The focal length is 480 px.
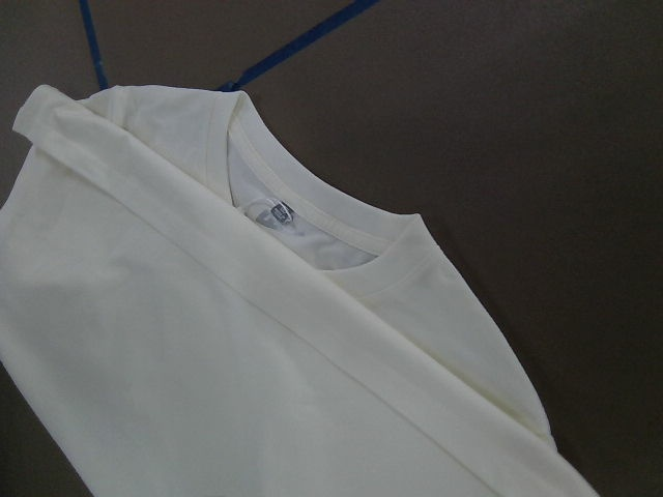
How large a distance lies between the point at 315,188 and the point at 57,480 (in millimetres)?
358

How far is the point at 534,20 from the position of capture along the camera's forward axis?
0.273 m

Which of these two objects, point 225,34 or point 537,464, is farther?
point 225,34

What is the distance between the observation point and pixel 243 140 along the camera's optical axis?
0.350 metres

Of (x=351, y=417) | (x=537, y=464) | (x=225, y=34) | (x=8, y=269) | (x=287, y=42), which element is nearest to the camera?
(x=537, y=464)

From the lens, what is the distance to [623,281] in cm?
24.7

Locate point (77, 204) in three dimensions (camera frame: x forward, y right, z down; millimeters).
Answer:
(422, -225, -37)

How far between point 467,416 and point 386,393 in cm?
4.9

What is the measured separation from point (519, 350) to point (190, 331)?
22.9 cm

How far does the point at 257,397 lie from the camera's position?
32.9 centimetres

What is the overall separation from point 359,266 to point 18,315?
0.327 metres

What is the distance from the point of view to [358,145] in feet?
1.035

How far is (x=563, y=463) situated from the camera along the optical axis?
252mm

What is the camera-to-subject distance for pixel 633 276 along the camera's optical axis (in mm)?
245

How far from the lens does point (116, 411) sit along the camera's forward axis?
38.0 cm

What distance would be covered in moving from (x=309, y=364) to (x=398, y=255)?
95 mm

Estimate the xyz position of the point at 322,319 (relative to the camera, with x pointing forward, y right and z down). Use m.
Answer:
(0.314, -0.007, 0.048)

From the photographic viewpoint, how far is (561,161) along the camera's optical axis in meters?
0.263

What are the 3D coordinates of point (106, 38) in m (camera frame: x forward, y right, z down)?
(0.428, -0.203, -0.187)

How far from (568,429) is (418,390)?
0.268 ft

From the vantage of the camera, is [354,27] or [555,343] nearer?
[555,343]

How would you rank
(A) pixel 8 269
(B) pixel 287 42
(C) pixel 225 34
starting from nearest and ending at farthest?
1. (B) pixel 287 42
2. (C) pixel 225 34
3. (A) pixel 8 269

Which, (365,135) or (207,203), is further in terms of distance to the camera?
(207,203)
